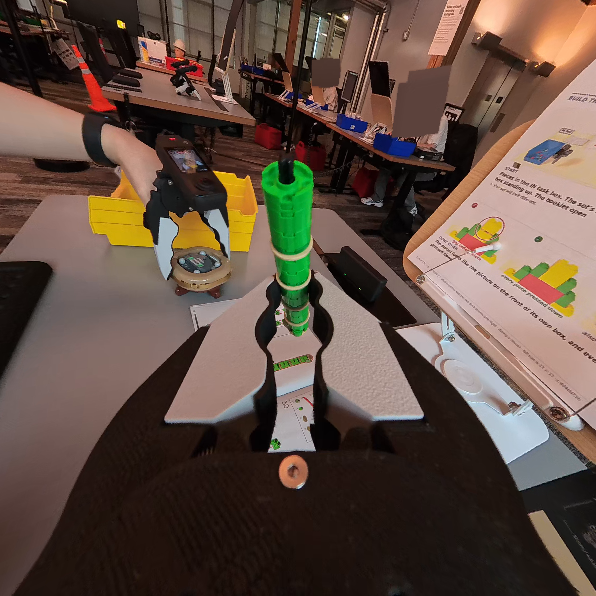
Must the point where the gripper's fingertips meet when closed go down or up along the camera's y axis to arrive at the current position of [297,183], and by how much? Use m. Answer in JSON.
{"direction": "up", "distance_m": 0.023}

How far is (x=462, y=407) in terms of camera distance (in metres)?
0.07

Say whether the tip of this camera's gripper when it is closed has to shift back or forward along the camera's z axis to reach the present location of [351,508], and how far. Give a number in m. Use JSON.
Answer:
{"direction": "back", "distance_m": 0.108}

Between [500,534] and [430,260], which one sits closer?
[500,534]

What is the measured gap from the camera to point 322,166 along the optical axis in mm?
3853

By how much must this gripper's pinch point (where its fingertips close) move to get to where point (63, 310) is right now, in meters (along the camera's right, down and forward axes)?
(-0.334, 0.032, 0.205)

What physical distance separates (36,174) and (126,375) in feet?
9.16

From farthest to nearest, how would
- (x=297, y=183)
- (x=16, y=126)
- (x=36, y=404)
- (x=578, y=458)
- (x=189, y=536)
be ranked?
(x=578, y=458) → (x=16, y=126) → (x=36, y=404) → (x=297, y=183) → (x=189, y=536)

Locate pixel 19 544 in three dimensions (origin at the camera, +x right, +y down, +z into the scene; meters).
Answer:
(-0.218, 0.193, 0.196)

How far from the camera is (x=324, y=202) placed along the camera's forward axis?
2.94 m

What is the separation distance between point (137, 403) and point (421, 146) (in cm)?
293.0

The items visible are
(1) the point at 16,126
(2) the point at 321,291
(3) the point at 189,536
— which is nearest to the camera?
(3) the point at 189,536

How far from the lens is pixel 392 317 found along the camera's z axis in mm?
498

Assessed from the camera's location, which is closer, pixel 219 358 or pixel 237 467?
pixel 237 467

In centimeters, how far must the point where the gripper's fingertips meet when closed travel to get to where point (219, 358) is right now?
8.2

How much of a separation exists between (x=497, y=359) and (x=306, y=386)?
0.22 m

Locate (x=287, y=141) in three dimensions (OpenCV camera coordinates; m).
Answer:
(-0.125, -1.885, 3.015)

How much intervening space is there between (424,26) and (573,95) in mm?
6985

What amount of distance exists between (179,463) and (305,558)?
32 millimetres

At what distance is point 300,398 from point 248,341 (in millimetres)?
266

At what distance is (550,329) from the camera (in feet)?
0.81

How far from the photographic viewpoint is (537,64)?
196.14 inches

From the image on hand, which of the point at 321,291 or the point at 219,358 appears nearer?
the point at 219,358

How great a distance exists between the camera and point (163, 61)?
10.321 feet

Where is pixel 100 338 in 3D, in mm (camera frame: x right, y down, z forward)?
(-267, 55, 338)

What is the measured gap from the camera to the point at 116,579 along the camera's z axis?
0.04 metres

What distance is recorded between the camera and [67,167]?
2175 mm
